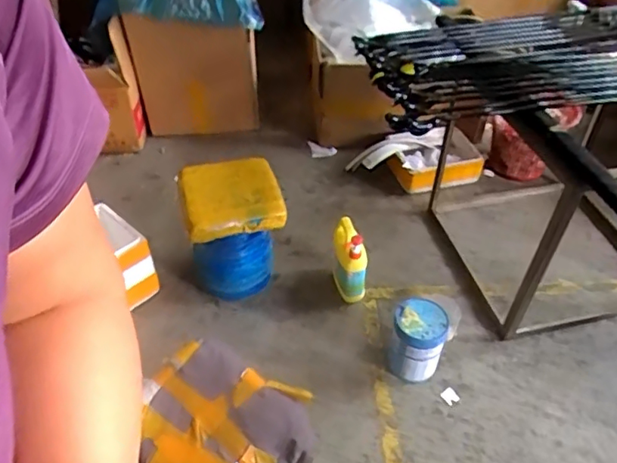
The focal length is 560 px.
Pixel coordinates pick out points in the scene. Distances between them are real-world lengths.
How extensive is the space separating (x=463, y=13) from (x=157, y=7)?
0.828 meters

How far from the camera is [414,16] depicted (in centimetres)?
162.9

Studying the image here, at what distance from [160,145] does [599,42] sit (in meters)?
1.293

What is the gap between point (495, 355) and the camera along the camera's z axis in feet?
4.622

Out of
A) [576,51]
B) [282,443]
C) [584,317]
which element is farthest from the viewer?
[584,317]

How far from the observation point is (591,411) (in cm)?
128.9

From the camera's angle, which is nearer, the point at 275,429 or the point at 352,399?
the point at 275,429

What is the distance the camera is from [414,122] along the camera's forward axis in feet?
3.873

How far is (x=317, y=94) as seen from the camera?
1773mm

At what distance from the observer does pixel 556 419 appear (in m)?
1.295

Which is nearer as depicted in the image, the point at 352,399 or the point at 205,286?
the point at 352,399

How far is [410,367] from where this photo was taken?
130.5 cm

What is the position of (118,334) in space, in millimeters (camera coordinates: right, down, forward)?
(-113, 61, 331)

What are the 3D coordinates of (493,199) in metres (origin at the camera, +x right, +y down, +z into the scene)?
(0.581, -0.101, 1.749)

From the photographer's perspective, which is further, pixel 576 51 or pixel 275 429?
pixel 576 51

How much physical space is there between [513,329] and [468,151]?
579 millimetres

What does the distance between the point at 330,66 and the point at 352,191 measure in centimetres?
38.9

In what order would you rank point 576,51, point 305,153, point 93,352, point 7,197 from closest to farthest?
point 7,197, point 93,352, point 576,51, point 305,153

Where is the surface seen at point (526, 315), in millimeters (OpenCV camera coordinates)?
(571, 219, 1456)

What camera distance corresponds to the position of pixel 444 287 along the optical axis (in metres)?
1.541

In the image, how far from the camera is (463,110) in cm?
115.3

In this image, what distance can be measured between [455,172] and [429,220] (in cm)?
19.6

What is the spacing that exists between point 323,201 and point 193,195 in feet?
1.703
